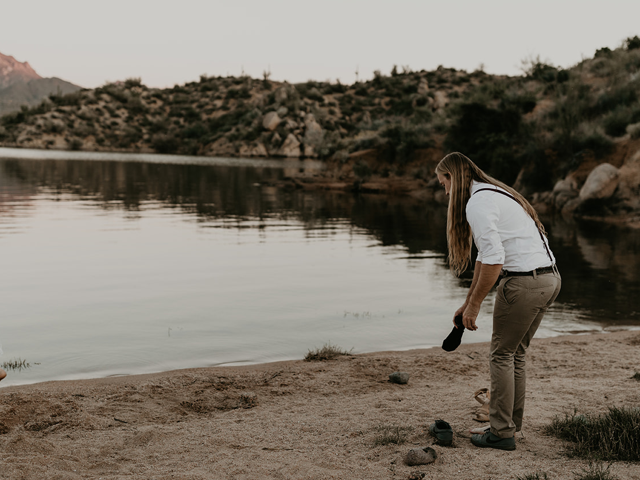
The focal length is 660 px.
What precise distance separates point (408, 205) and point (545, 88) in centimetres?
1351

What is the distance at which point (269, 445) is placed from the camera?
4.97 metres

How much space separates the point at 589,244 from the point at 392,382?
13.6 meters

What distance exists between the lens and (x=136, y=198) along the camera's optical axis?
2850 centimetres

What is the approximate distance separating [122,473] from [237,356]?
12.6 feet

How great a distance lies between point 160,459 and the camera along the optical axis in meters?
4.69

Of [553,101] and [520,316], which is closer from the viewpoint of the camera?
[520,316]

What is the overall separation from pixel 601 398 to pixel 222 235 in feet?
46.1

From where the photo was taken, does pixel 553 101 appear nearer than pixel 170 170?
Yes

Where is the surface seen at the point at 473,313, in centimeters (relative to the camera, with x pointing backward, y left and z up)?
(-455, -105, -50)

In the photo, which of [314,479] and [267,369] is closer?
[314,479]

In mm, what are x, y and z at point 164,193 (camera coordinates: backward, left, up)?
(-31351, 7452, 2214)

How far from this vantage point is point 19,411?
5660 millimetres

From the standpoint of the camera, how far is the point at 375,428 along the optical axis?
535cm

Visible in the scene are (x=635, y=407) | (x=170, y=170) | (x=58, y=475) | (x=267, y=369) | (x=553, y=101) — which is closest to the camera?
(x=58, y=475)

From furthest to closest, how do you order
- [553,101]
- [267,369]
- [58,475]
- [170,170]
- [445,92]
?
[445,92] > [170,170] > [553,101] > [267,369] > [58,475]

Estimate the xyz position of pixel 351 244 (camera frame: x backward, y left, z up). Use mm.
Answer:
(-18035, -856, -131)

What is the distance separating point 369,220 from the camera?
24.1m

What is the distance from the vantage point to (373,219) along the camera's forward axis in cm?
2465

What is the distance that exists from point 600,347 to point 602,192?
63.6 ft

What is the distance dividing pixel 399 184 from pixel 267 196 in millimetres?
9635

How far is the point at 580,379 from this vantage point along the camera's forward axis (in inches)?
274

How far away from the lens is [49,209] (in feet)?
76.3
